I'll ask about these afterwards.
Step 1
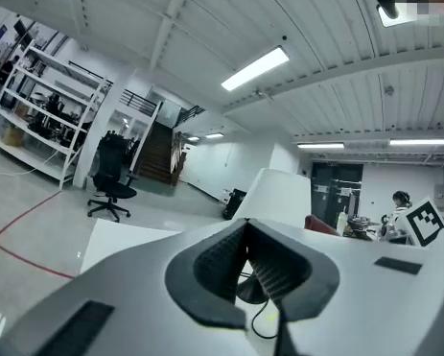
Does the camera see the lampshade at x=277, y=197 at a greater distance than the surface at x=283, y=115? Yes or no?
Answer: No.
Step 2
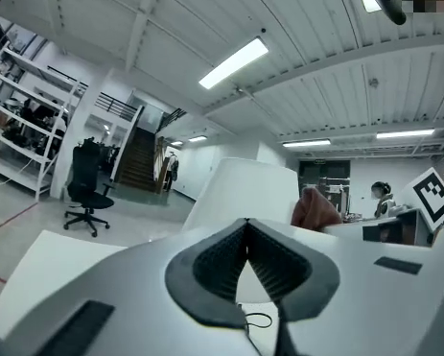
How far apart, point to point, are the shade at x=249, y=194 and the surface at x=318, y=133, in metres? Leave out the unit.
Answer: 3.69
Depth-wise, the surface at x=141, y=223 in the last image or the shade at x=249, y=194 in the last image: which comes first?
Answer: shade at x=249, y=194 in the last image
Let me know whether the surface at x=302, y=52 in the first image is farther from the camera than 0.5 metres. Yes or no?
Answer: Yes.
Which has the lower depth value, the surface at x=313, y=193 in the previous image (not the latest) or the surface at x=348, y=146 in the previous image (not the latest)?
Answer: surface at x=348, y=146 in the previous image (not the latest)
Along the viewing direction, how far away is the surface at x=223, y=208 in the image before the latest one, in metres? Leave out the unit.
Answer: 4.16
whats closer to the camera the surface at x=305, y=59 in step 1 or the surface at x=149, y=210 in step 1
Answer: surface at x=305, y=59 in step 1
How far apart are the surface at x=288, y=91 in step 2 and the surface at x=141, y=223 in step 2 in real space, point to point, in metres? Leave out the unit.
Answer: 3.53
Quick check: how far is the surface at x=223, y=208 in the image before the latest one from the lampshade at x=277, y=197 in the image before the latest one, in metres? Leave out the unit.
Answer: 3.94
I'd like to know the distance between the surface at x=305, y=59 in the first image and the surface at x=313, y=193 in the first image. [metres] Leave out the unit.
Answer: 4.32
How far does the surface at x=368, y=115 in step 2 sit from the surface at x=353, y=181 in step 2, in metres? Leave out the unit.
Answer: 2.23
